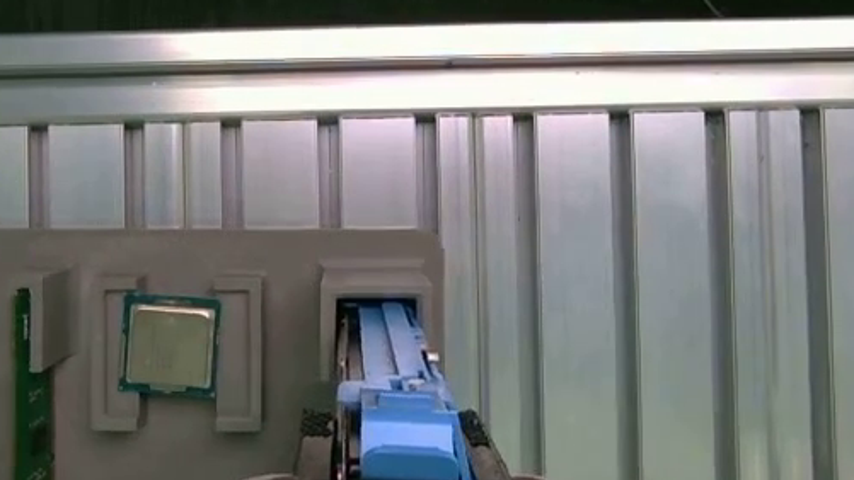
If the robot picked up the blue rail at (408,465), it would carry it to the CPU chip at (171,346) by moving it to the left in the frame.
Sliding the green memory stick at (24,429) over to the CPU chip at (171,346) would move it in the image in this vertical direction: up.
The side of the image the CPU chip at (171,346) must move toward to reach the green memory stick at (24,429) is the left.
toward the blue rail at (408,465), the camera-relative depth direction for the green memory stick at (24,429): closer
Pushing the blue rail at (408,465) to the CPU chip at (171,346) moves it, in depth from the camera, farther
